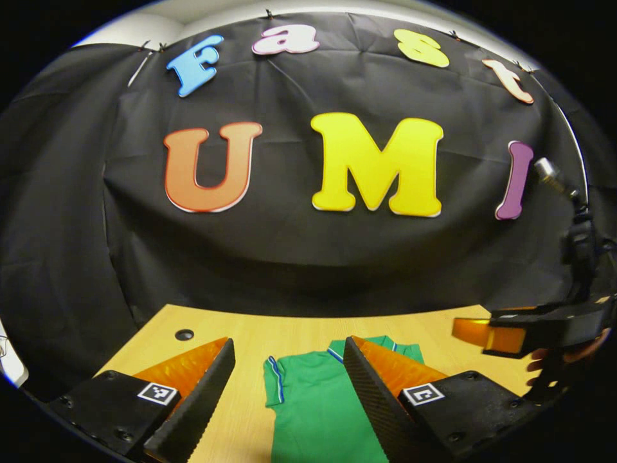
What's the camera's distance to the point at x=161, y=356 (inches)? Roughly 11.3 inches.
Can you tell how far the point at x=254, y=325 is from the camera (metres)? Roughly 0.461 metres.
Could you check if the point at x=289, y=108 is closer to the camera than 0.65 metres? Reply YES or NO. YES.
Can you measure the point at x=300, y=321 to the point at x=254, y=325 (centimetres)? Roughly 12.2 centimetres.
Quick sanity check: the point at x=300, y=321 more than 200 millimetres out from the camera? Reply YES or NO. YES.
